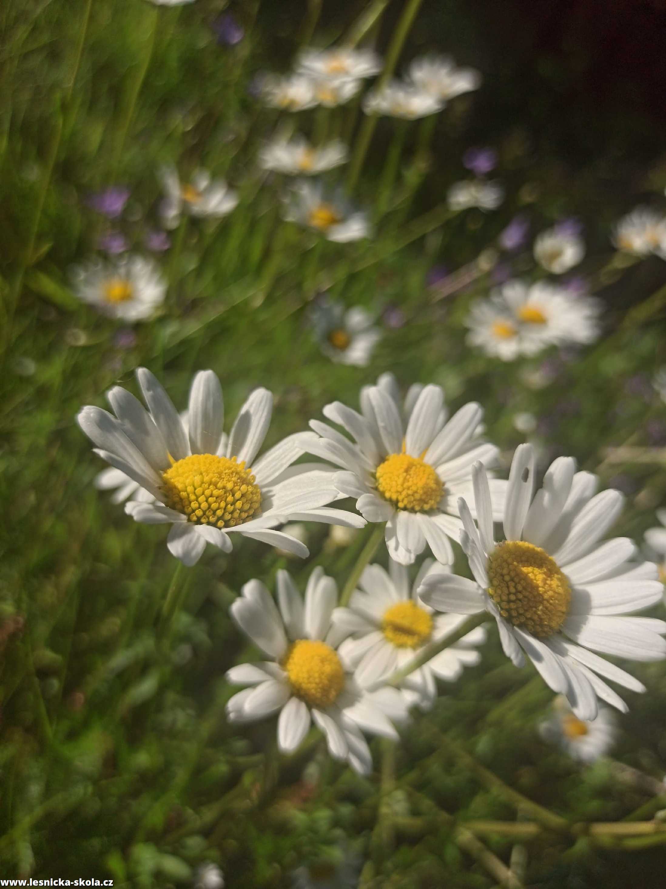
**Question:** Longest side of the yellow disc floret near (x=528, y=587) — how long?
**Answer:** Probably 14mm.

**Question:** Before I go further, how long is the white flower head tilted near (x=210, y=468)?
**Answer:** About 42mm, I think.

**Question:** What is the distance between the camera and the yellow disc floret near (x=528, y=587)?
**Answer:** Looks like 107mm.

